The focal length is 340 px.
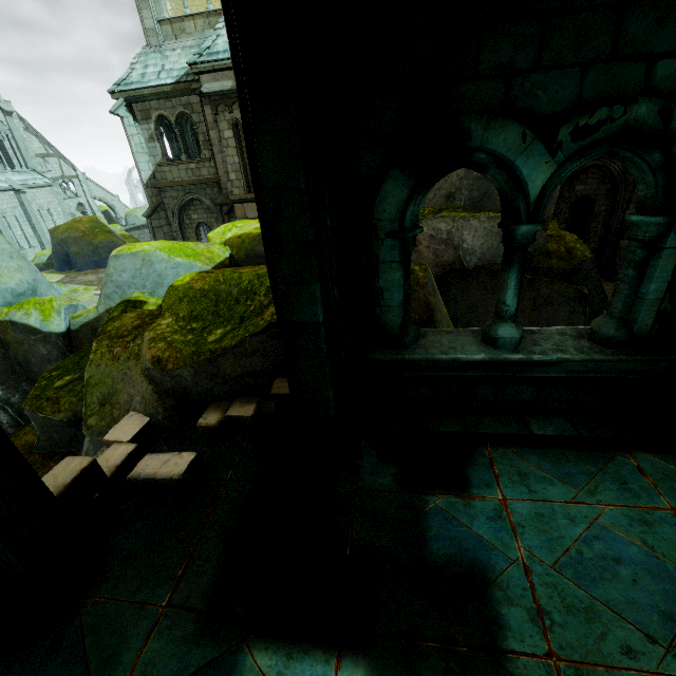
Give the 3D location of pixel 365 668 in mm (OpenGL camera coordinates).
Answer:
(174, -2056, -2105)

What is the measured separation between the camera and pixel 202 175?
15469 mm

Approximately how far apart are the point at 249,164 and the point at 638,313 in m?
3.60

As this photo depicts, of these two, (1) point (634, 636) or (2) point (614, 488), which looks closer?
(1) point (634, 636)

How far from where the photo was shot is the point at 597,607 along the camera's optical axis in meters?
2.27

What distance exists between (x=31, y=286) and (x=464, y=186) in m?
9.89

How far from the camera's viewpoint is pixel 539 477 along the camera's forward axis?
10.4 ft

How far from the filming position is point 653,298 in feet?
9.80

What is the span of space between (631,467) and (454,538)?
191 centimetres

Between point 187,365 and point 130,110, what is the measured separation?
52.8 ft

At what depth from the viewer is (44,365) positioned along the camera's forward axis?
20.3ft

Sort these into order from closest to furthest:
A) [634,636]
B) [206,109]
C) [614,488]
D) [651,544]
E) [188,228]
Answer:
[634,636] → [651,544] → [614,488] → [206,109] → [188,228]

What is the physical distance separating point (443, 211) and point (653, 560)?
7.97 metres

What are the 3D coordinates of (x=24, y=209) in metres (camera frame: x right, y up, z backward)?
(-29.22, 11.97, -31.53)

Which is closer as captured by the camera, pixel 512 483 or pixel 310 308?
pixel 310 308

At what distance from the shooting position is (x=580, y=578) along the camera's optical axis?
243cm

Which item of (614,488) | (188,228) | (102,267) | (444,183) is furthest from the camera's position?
(102,267)

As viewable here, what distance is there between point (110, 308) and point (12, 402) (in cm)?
234

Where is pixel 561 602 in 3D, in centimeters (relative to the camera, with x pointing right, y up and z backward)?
(153, -181, -231)

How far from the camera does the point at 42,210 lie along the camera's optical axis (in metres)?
33.4

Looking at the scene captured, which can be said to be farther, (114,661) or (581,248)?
(581,248)

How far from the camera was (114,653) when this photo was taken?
7.48 feet

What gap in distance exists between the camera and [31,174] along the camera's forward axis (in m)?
32.8
